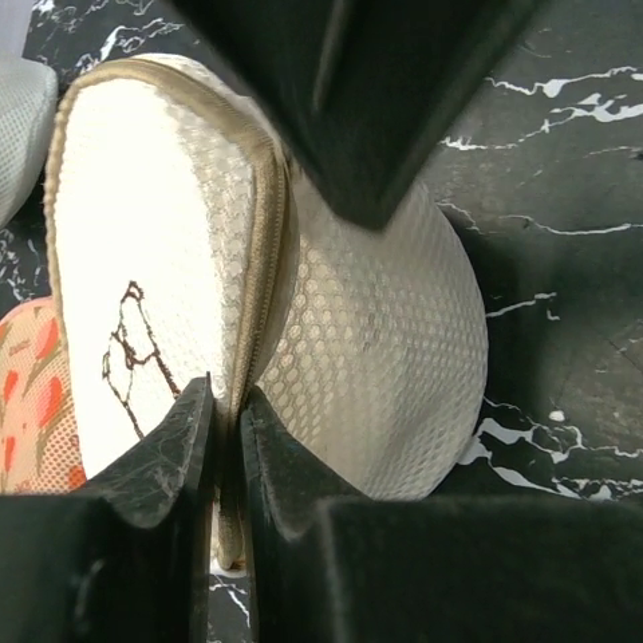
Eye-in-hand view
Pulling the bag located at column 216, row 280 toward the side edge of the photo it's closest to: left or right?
left
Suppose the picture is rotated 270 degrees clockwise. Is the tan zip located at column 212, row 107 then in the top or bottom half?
bottom
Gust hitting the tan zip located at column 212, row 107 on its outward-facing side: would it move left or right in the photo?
right
